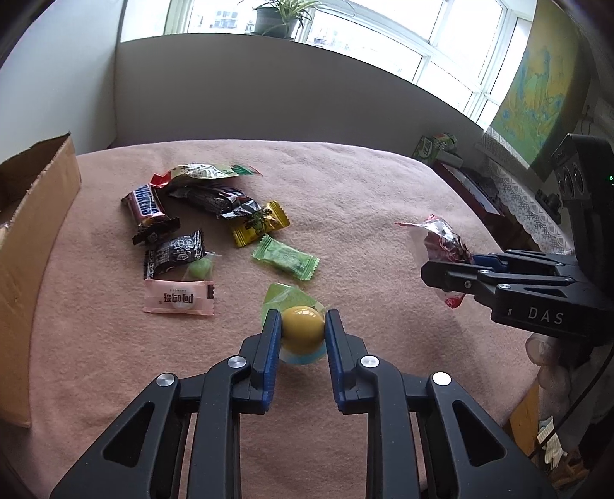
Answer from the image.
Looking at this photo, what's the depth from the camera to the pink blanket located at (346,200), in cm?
25.3

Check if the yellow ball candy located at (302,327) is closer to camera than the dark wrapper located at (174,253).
Yes.

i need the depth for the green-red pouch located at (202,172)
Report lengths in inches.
7.1

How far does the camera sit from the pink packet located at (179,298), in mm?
130

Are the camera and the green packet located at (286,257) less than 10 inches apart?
Yes.

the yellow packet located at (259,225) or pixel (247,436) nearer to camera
pixel (247,436)

